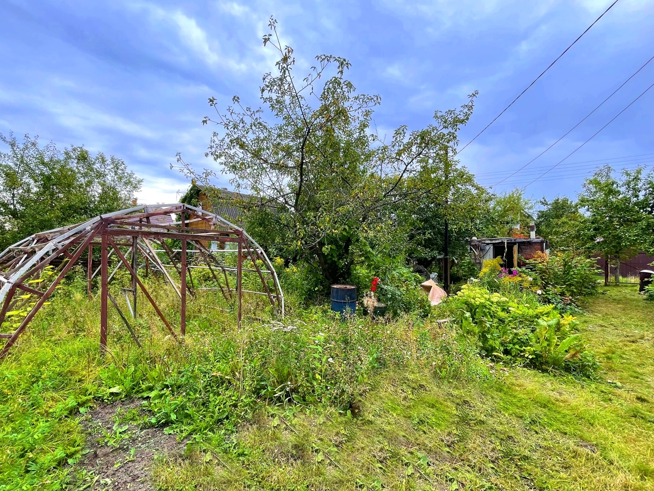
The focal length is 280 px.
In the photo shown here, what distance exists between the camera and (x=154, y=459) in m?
2.01

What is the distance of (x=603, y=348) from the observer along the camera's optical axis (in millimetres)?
4507

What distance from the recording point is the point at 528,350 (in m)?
3.81

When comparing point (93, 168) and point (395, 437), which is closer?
point (395, 437)

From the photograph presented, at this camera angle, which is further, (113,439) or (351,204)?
(351,204)

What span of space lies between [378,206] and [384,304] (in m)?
2.01

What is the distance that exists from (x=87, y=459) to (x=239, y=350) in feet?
4.81

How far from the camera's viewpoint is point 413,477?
192 centimetres

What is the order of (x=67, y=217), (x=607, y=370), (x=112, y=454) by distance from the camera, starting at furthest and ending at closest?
(x=67, y=217) > (x=607, y=370) > (x=112, y=454)

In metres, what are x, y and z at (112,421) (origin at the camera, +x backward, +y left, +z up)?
(-2.42, 1.96, -1.60)

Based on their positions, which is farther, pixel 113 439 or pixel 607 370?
pixel 607 370

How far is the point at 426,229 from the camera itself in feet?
32.9

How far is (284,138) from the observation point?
5.62 metres

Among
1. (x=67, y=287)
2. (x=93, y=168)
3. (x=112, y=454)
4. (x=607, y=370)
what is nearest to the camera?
(x=112, y=454)

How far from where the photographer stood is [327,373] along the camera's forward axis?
9.70ft

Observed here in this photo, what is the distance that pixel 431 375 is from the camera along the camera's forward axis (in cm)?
321

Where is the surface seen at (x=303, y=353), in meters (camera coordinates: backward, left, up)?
(-3.21, 0.28, -1.27)

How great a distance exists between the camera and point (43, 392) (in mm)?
2589

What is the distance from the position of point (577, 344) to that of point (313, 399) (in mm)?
3691

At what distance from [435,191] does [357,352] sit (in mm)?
4223

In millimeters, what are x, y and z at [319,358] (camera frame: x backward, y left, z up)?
(-3169, 85, -1316)

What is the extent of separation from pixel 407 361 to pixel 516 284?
17.5 ft

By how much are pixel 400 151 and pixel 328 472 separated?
5.33 m
